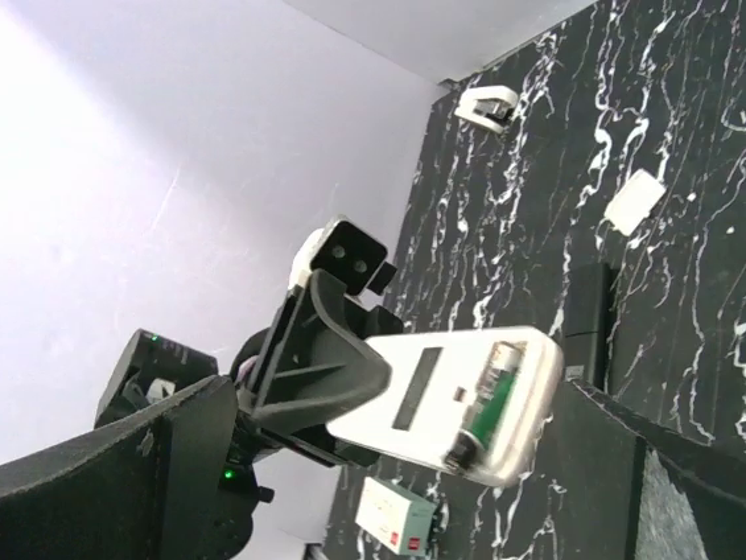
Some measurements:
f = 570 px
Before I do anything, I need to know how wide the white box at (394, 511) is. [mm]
62 mm
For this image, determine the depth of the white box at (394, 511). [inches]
24.2 in
